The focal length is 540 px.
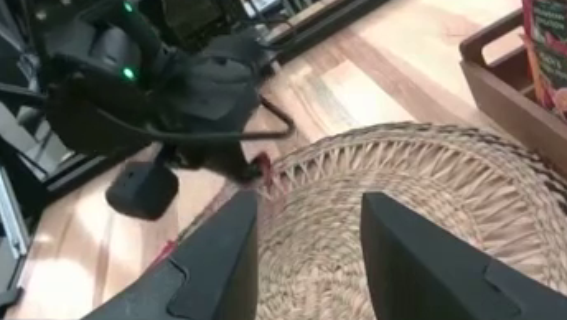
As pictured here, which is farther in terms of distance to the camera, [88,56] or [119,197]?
[119,197]

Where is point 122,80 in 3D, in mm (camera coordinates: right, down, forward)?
(-98, -49, 319)

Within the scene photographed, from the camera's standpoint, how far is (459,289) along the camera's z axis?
6.9 centimetres

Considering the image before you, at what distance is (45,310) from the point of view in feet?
1.847

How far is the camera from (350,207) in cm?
44.7

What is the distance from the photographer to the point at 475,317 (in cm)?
6.4

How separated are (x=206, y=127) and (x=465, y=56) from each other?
218 mm

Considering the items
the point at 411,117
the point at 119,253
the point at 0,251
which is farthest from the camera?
the point at 0,251

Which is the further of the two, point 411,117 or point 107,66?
point 411,117

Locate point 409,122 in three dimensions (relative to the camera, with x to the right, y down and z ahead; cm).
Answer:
(11.6, -3.5, 50.4)

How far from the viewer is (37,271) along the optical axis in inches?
25.41

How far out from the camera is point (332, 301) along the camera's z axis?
37.8 cm

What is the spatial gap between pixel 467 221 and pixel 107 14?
0.281m

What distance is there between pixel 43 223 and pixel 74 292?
231 mm

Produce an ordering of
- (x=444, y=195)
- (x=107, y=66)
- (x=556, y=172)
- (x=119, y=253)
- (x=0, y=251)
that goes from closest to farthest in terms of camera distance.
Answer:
1. (x=107, y=66)
2. (x=556, y=172)
3. (x=444, y=195)
4. (x=119, y=253)
5. (x=0, y=251)

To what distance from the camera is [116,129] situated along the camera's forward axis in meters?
0.336

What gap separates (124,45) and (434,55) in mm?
360

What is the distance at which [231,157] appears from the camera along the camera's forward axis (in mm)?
478

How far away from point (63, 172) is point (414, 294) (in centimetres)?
80.9

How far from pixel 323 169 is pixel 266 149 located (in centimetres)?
11.4

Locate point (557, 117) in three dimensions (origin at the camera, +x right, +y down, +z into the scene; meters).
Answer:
(0.176, -0.028, 0.351)

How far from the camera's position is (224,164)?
0.478 meters

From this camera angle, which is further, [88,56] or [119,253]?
[119,253]
